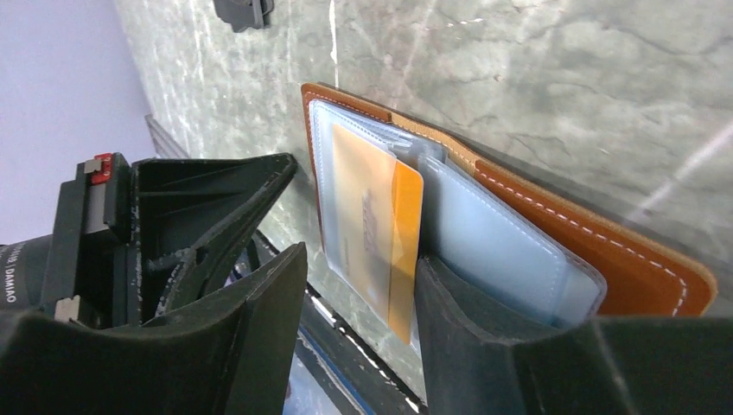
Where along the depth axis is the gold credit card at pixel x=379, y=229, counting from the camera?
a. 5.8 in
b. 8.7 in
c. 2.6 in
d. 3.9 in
a.
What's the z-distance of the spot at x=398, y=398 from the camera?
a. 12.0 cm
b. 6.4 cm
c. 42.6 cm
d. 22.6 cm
d.
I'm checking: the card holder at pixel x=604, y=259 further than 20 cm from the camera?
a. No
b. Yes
a.
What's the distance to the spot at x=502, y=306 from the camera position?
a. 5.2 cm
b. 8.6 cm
b.
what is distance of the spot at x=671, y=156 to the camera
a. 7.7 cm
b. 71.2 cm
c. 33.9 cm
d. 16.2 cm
a.
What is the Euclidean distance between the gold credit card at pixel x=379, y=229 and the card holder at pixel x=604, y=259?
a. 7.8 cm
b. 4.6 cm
a.
